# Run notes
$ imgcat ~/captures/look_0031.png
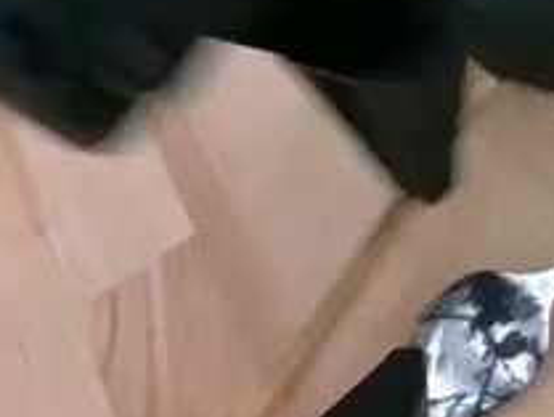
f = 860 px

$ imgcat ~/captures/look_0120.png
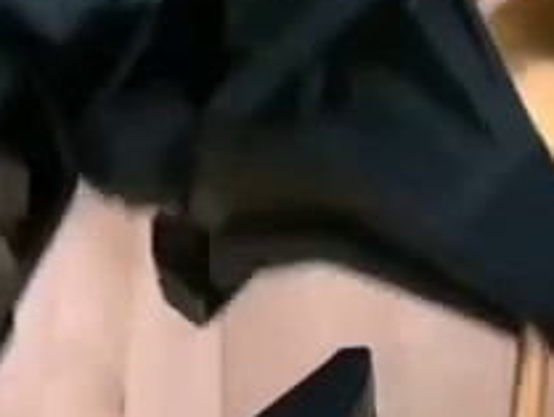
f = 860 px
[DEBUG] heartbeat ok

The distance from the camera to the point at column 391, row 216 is 13.9cm.
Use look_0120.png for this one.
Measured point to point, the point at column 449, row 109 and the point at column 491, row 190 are 1.5cm apart.
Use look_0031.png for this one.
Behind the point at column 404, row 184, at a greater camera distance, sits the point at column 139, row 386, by 4.1cm.
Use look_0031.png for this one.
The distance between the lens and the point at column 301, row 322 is 25.8cm.
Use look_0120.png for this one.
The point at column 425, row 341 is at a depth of 28.3cm.
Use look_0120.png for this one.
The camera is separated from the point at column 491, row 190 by 14.1cm.
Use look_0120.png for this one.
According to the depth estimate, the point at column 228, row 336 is 34.0cm from the camera.
